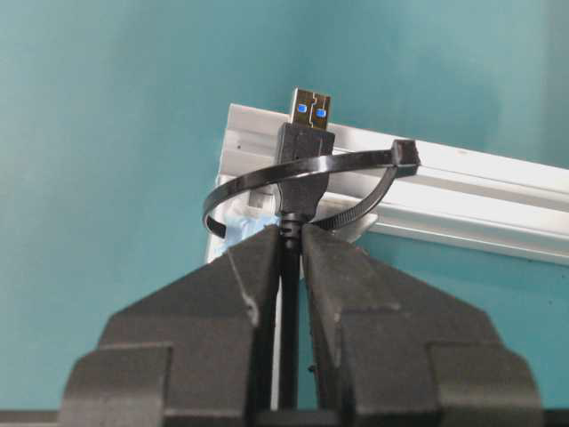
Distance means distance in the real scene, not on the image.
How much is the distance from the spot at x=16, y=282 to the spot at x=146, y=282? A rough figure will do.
0.04 m
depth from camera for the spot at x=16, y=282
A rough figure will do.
0.20 m
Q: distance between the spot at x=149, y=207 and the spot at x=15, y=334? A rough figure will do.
0.06 m
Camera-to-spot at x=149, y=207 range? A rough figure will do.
0.22 m
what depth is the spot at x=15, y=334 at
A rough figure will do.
0.19 m
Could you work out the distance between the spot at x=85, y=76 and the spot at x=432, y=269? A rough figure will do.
0.16 m
